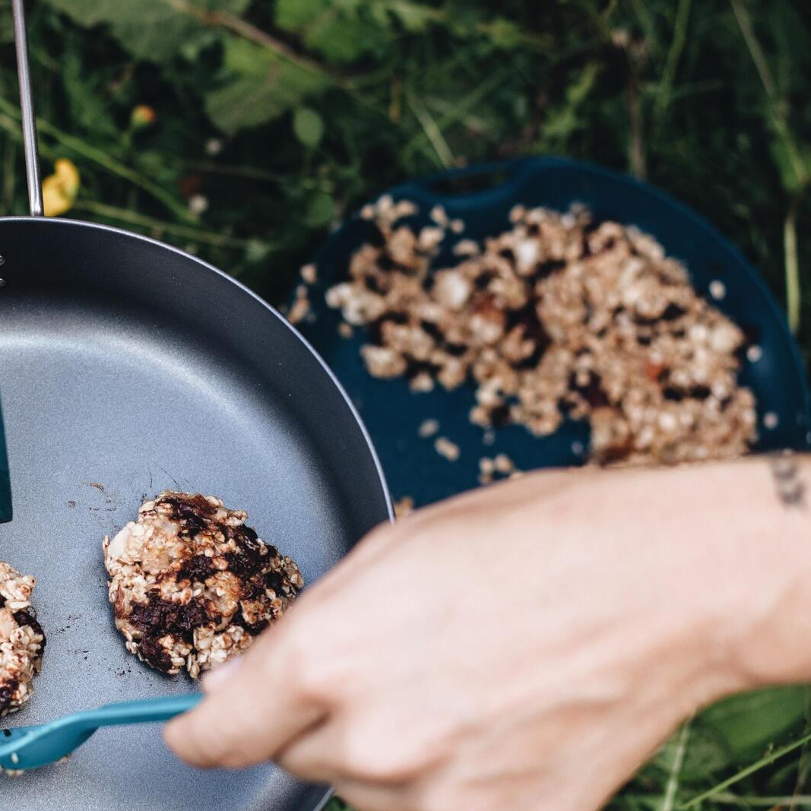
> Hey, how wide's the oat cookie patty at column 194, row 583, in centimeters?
5.5 centimeters
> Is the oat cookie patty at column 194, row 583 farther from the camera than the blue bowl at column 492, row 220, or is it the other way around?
the blue bowl
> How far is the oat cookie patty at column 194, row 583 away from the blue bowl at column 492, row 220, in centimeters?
21.4 centimeters
